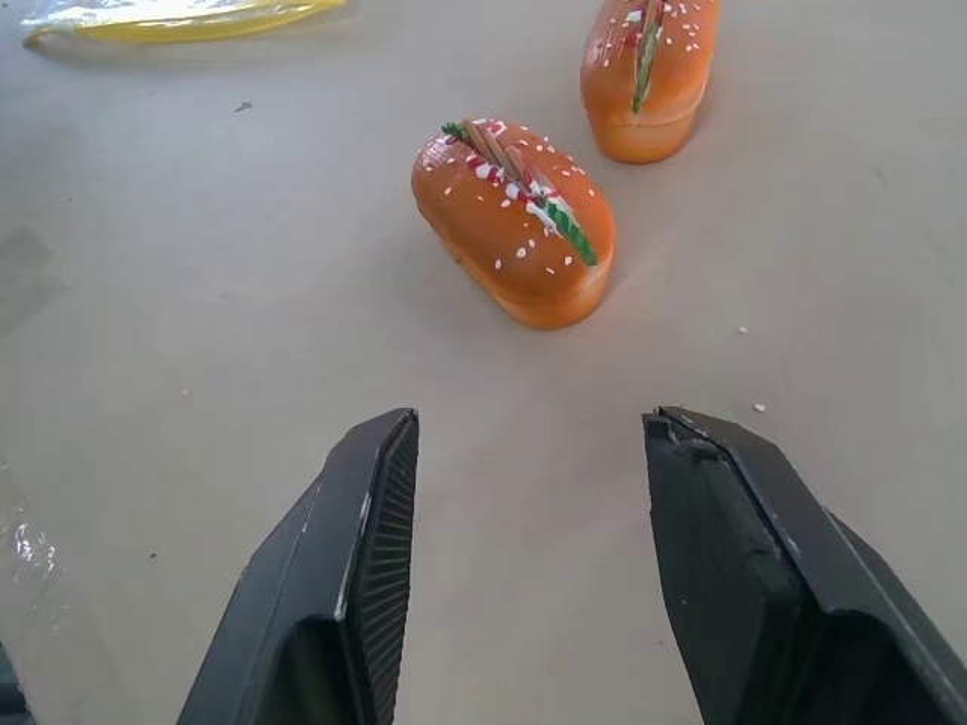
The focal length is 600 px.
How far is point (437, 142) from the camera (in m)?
0.218
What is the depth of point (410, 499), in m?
0.089
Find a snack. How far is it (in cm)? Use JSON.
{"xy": [515, 210], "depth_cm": 19.2}
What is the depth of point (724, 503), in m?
0.067
